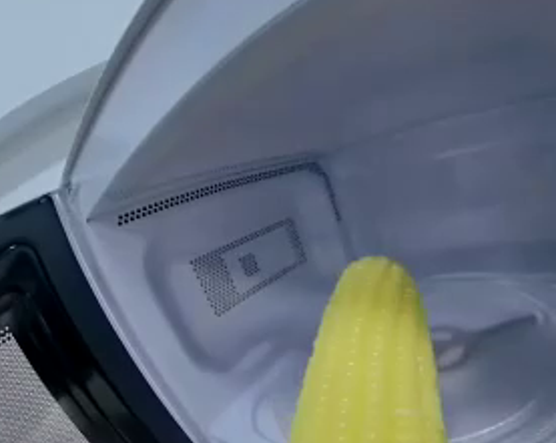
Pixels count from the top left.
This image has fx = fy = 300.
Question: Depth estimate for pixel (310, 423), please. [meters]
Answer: Its depth is about 0.074 m.

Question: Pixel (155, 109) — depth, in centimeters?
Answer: 10.2 cm, roughly.

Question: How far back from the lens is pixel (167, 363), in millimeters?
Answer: Roughly 210 mm from the viewpoint.

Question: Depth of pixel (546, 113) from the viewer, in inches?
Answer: The depth is 7.9 in.

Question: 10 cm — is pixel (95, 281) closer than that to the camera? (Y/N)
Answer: N

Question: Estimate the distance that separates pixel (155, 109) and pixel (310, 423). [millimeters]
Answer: It comes to 107 mm.

